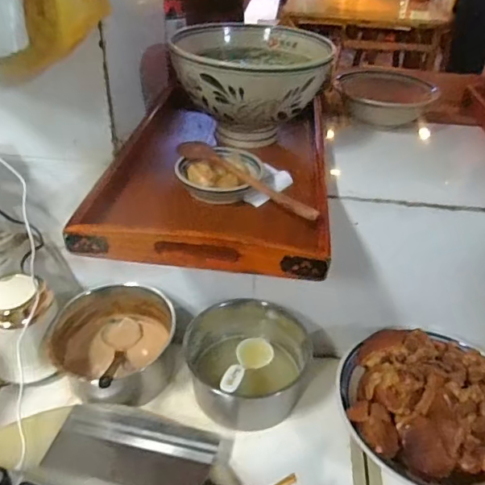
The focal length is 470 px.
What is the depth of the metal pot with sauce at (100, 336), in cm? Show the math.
Edge pixels: (45, 341), (173, 341)
Physical size ≈ 19.0 cm
Size in the image = 173 − 45 = 128 px
Distance from the camera = focal length × physical size ÷ size in the image = 470 × 19.0 ÷ 128 = 69.8 cm
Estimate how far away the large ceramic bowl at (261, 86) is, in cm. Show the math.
Edge pixels: (168, 53), (336, 53)
Physical size ≈ 23.6 cm
Size in the image = 336 − 168 = 168 px
Distance from the camera = focal length × physical size ÷ size in the image = 470 × 23.6 ÷ 168 = 66.0 cm
